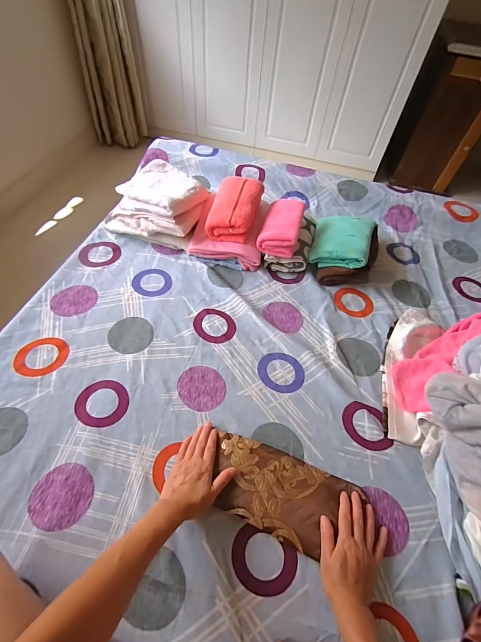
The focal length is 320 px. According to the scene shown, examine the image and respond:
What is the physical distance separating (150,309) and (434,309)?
679mm

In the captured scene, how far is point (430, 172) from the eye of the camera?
1.691 metres

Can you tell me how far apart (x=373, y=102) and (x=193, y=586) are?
6.028ft

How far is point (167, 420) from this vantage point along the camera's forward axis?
57.3 centimetres

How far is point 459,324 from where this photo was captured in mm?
714

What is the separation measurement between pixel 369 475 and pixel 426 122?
1.704 metres

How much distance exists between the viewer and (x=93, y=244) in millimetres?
807

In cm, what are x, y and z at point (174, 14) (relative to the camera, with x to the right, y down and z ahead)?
(-29.7, -137.6, 141.9)

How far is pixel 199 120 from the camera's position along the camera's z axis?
1721mm

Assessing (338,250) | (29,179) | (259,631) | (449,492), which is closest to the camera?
(259,631)

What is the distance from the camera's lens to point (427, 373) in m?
0.633

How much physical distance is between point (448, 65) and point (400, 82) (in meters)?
0.194

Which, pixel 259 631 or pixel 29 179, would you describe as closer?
pixel 259 631

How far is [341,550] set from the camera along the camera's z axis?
0.448m

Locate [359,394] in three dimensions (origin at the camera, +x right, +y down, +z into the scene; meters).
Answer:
(0.239, 0.147, 0.632)

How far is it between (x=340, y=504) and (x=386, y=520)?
0.081 m

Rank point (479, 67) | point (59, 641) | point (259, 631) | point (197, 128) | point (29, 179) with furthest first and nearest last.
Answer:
1. point (197, 128)
2. point (29, 179)
3. point (479, 67)
4. point (259, 631)
5. point (59, 641)

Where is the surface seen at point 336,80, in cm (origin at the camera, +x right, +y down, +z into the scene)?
(43.7, -109.9, 144.1)

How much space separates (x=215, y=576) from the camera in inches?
17.57

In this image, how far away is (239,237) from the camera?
0.770 m

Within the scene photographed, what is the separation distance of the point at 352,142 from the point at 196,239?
125.9 cm

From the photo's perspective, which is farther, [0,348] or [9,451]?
[0,348]

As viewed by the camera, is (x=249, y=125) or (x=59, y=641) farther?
(x=249, y=125)
